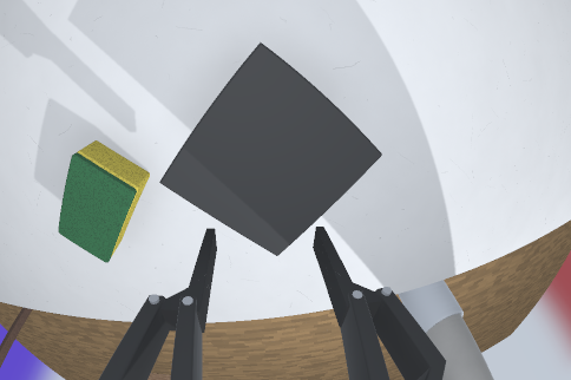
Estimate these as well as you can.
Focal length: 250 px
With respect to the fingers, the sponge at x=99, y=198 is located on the left.
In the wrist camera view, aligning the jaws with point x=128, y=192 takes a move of 4 inches left and 1 inch up.
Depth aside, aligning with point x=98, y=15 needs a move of 5 inches left and 6 inches up.
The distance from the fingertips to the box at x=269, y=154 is 3 inches.
